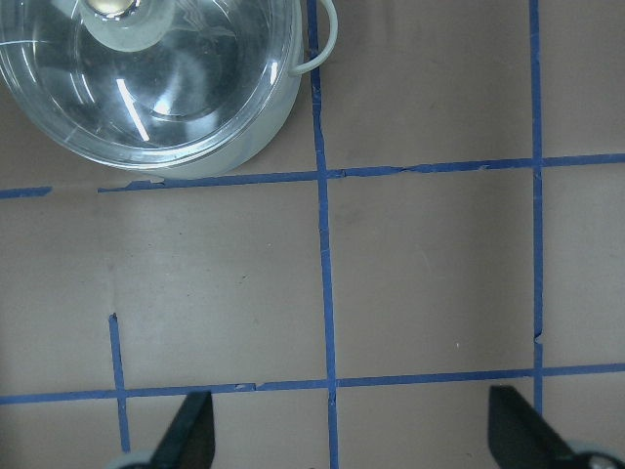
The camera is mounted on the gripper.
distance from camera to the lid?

444 millimetres

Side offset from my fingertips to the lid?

left 187 millimetres

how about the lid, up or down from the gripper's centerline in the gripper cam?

up

